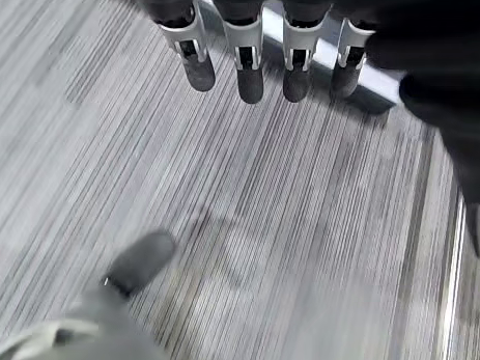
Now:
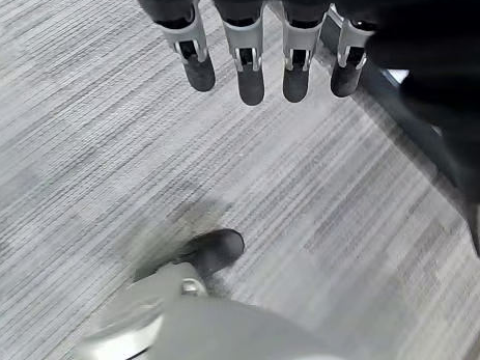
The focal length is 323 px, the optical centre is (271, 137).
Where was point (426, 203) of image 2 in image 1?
[331, 122]
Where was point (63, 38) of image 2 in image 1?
out of view
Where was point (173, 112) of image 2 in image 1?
[42, 138]
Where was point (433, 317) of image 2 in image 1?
[372, 216]
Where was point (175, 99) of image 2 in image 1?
[38, 123]
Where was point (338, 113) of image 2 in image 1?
[219, 73]
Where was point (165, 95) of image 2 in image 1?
[25, 125]
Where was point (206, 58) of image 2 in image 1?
on the gripper
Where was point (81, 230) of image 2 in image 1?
out of view
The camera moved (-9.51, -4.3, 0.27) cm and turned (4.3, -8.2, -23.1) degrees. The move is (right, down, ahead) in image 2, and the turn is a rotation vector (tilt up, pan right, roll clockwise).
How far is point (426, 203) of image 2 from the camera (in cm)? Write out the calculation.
In image 1: (331, 122)
Lens distortion: small
With the camera's turn undone = (331, 122) rotated by (-4.3, 8.2, 23.1) degrees = (376, 181)
Shift in x = 376 − 426 = -50 px
Pixels from centre = 376 − 271 = 105 px
Depth = (focal length × move right − pixels from centre × move ahead) ÷ shift = (323 × (-9.51) − 105 × 0.27) ÷ (-50) = (-3071.73 − 28.35) ÷ (-50) = -3100.08 ÷ (-50) = 62.0 cm
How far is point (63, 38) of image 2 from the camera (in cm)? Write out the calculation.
In image 1: out of view, so can't triangulate
Depth ≈ 53.3 cm
